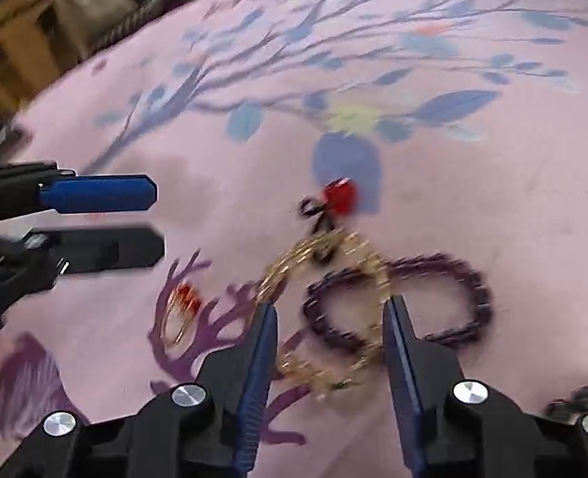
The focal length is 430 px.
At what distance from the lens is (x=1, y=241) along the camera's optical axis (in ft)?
0.418

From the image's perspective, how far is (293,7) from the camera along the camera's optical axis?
437 millimetres

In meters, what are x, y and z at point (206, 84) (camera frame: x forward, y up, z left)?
(0.344, 0.130, 0.077)

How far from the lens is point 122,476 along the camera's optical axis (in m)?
0.070

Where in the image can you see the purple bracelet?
[478,296]

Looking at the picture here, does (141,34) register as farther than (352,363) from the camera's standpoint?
Yes

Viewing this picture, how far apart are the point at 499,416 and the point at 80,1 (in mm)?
1712

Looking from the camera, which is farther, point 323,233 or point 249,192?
point 249,192

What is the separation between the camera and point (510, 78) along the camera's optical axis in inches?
8.90

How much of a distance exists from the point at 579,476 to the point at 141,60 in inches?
21.12

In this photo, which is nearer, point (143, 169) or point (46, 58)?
point (143, 169)

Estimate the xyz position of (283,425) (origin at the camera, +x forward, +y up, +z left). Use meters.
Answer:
(0.136, -0.063, 0.004)

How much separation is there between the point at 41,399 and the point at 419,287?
18.4 centimetres

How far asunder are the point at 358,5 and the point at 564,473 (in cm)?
42.9

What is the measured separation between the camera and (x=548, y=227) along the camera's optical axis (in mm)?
150

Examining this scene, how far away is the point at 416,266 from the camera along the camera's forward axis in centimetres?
16.0

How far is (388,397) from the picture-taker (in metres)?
0.130

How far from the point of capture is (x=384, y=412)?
0.418 feet
